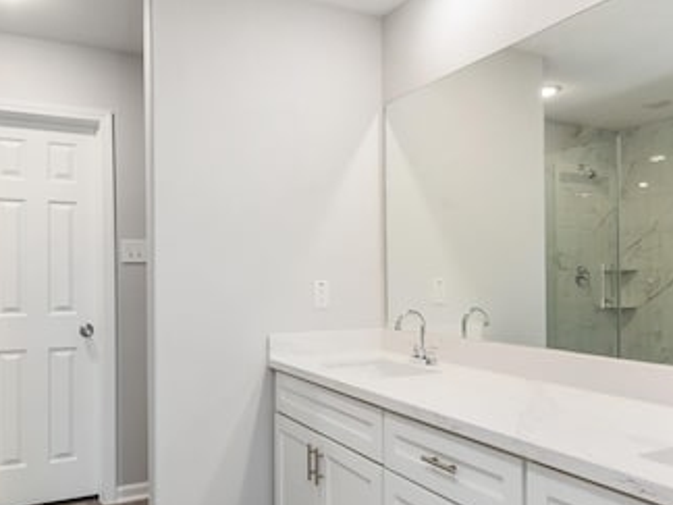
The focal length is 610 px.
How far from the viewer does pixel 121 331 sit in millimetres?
3110

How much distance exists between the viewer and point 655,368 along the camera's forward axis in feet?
5.61

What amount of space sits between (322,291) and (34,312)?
1.50 metres

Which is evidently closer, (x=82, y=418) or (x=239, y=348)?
(x=239, y=348)

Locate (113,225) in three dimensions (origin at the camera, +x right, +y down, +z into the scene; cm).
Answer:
(-114, -13, 313)

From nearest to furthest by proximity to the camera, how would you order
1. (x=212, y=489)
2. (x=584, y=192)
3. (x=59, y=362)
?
1. (x=584, y=192)
2. (x=212, y=489)
3. (x=59, y=362)

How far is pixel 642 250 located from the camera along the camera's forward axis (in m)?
1.81

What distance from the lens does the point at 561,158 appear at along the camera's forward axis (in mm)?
2078

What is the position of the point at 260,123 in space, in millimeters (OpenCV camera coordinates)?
(-313, -524, 2541)

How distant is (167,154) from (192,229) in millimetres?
297

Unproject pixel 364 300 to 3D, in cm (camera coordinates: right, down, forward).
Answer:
(12, 22, 277)

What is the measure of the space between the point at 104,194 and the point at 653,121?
248 centimetres

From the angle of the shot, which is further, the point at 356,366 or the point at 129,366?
the point at 129,366

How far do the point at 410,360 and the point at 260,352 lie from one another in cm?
62

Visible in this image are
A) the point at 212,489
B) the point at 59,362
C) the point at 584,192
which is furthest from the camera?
the point at 59,362

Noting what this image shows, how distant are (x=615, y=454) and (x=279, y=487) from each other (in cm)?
159

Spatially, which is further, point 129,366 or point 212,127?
point 129,366

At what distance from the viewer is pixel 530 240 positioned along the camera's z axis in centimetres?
220

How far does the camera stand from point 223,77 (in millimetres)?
2474

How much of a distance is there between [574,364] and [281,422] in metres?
1.15

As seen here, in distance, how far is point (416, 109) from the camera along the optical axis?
266cm

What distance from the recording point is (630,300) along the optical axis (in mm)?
1824

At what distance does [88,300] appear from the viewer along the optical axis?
314 cm
